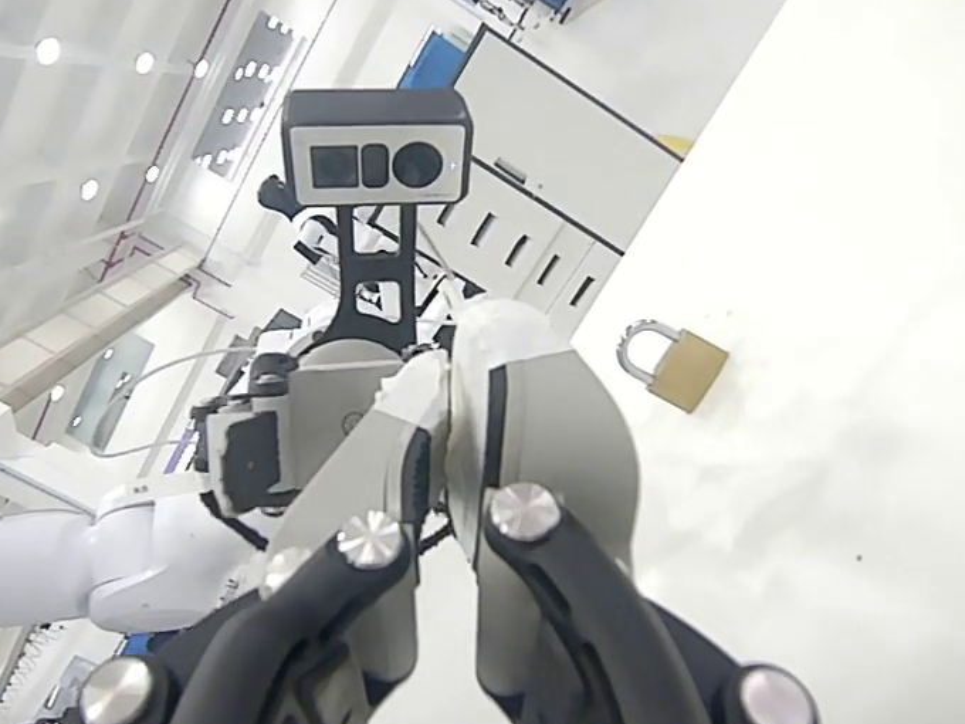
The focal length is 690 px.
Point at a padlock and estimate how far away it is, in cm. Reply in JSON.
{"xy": [688, 368], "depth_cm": 41.3}
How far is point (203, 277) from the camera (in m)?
6.098
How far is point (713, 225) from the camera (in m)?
0.508
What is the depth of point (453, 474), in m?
0.120
